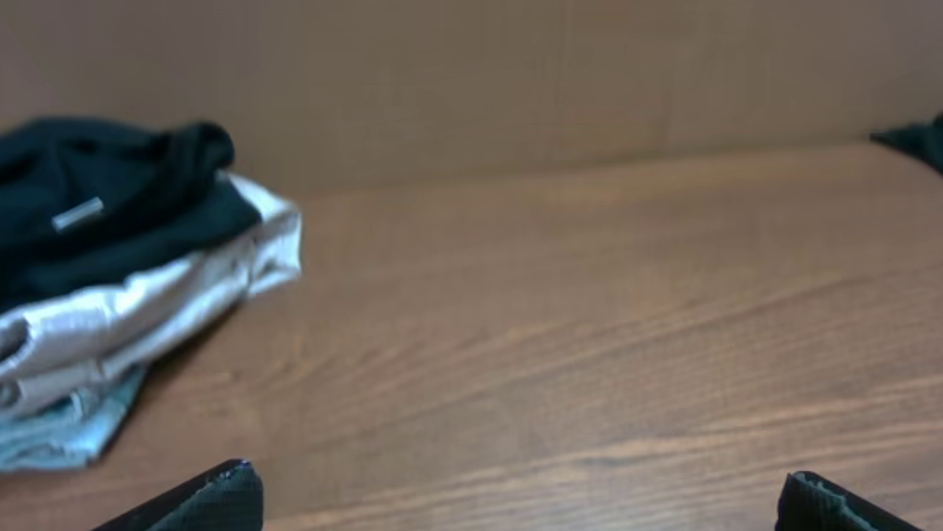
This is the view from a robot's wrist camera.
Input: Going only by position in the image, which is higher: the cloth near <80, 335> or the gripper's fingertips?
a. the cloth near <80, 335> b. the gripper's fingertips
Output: a.
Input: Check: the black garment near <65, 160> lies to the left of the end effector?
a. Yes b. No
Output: a.
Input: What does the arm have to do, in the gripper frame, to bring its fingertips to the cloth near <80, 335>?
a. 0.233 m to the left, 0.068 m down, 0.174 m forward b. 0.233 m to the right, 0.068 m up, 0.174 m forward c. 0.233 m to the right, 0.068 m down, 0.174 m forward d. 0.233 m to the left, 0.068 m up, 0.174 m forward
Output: a.
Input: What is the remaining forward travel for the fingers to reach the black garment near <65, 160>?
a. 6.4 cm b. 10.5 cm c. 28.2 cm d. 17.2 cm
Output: c.
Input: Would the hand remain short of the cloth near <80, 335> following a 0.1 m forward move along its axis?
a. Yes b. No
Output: a.
